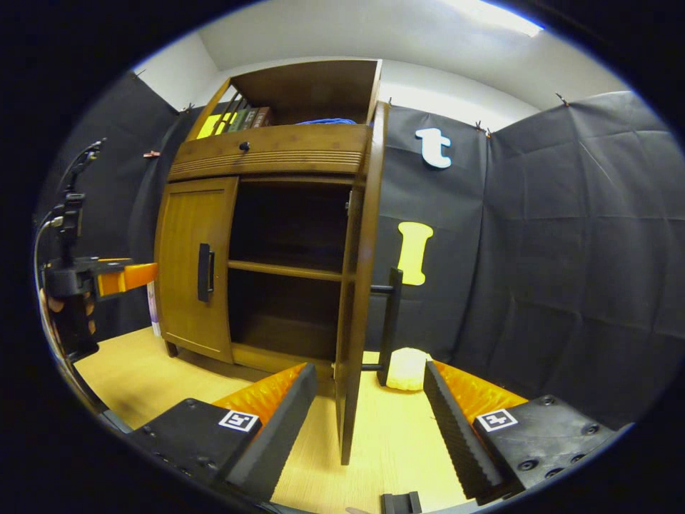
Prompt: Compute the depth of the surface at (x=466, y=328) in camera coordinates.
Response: 0.958 metres

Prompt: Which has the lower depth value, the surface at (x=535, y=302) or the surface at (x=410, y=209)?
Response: the surface at (x=535, y=302)

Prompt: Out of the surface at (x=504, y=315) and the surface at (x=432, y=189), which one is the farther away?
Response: the surface at (x=432, y=189)

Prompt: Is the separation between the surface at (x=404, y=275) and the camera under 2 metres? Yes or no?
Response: yes

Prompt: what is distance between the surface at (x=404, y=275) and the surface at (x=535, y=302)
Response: 0.575 metres

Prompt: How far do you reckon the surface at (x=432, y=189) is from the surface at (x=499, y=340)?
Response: 0.828 metres

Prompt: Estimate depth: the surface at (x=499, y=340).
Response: 0.741 metres

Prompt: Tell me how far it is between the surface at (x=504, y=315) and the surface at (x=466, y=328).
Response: 0.255 metres

